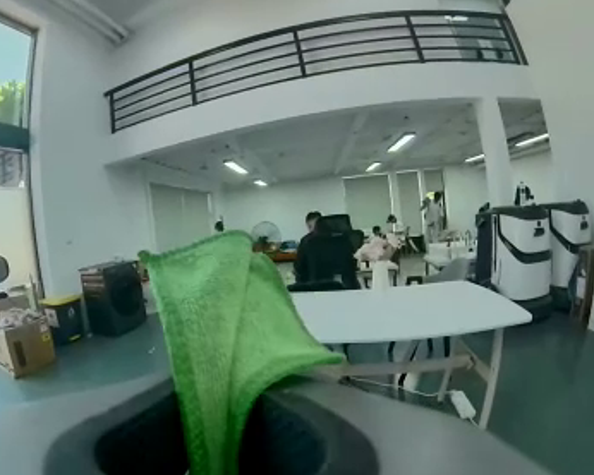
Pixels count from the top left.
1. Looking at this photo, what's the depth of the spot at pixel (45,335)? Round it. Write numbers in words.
one hundred fifty-six centimetres
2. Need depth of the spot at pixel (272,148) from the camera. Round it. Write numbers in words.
four hundred fifty-two centimetres
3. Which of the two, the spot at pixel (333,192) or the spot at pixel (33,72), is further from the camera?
the spot at pixel (333,192)
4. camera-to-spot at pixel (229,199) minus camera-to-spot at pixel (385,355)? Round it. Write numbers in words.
four hundred ninety centimetres
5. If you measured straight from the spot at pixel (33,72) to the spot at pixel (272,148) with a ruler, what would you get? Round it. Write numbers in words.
three hundred ninety-eight centimetres
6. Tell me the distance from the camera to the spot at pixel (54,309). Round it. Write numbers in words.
one hundred eighty-nine centimetres
